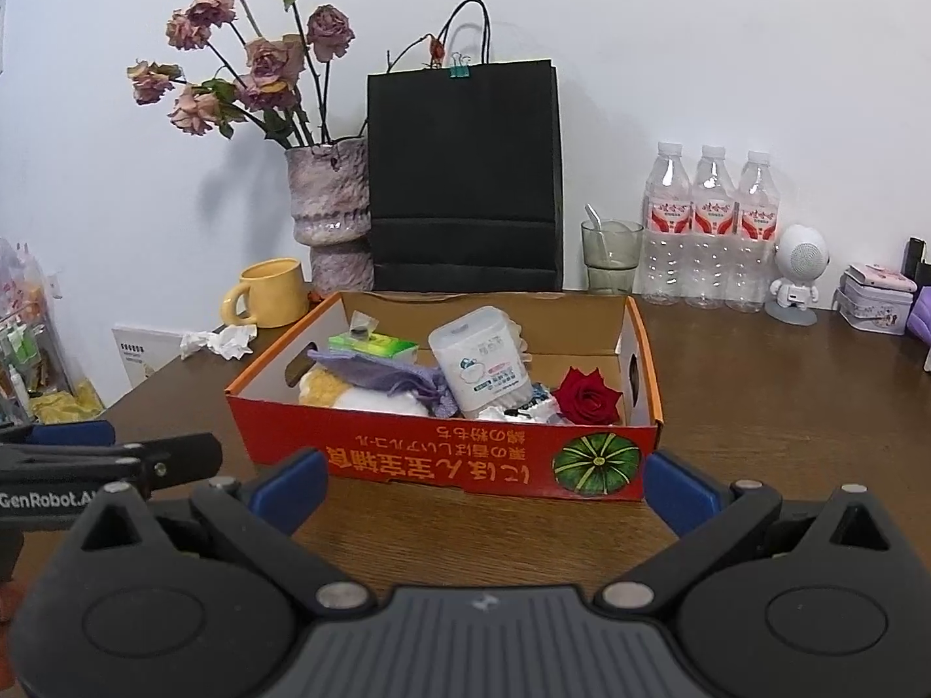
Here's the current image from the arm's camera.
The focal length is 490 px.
If the wrist camera rolled 180 degrees about its lens axis, on which side of the red rose seen at (588, 396) would the white figurine appear, right or left?
left
If an ultrasonic sensor beside the lens pinged both, which echo would return last: the white figurine or the red rose seen at (588, 396)?
the white figurine
When shrinking the frame from the right edge only, which survives the crop longest, the white figurine or the red rose seen at (588, 396)?
the red rose
